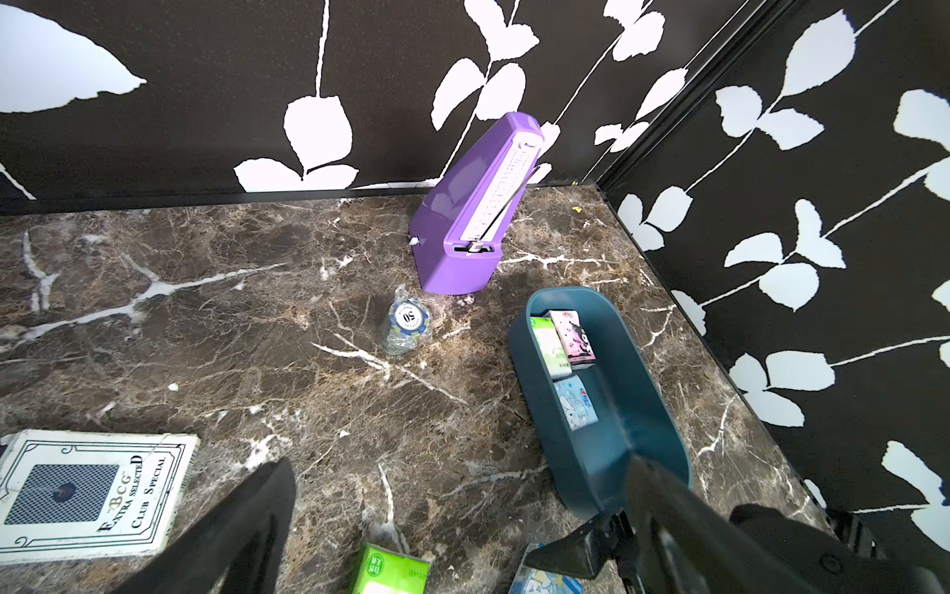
> Relative move from jaws to the playing-card box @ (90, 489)? (Unit: m) No need to be exact. Just the number. Use signs: + is right and down and forward.
(-0.23, +0.11, +0.07)
> how much the gripper must go left-right, up-down and front-back for touching the green packet @ (391, 572)? (Unit: m) No need to be exact. Just the number. Count right and down and forward as positive.
(-0.06, +0.20, +0.07)
> Along the direction of approach, how far does the purple metronome lie ahead of the tips? (Unit: m) No need to be exact. Just the number.
0.28
